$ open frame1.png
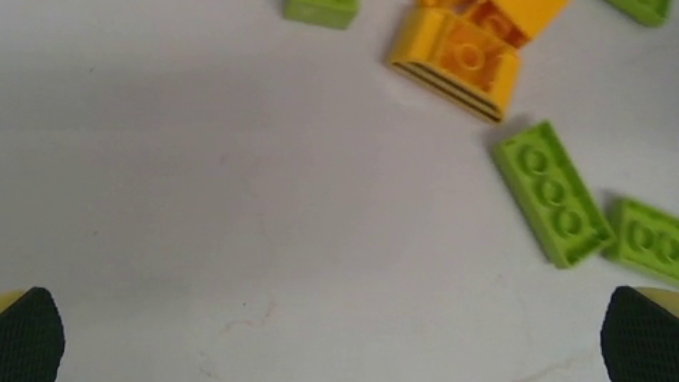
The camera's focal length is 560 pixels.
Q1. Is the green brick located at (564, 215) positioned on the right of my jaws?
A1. yep

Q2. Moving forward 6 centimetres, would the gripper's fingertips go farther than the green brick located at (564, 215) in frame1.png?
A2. nope

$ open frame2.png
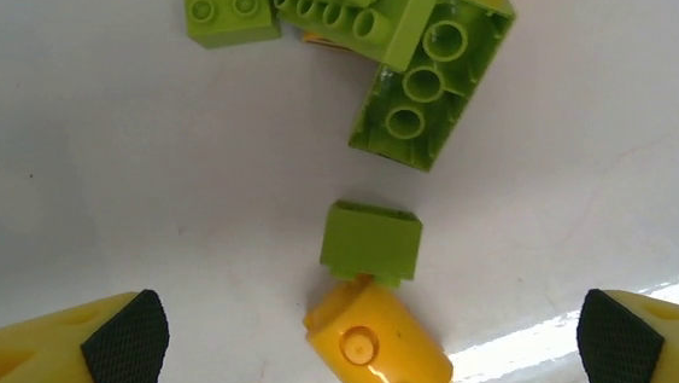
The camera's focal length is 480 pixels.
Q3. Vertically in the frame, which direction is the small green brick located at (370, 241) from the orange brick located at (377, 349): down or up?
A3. up

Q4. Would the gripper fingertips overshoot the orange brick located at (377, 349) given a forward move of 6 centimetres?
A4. yep

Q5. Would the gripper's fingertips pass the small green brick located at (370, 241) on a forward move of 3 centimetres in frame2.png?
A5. nope

